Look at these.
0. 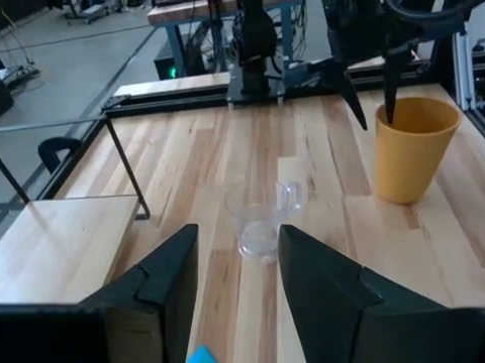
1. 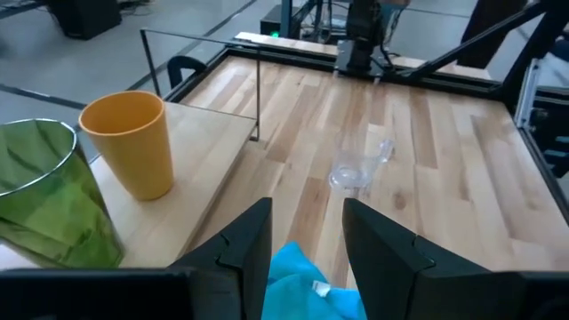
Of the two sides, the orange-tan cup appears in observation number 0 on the right.
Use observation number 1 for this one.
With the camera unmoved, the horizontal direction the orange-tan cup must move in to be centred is right.
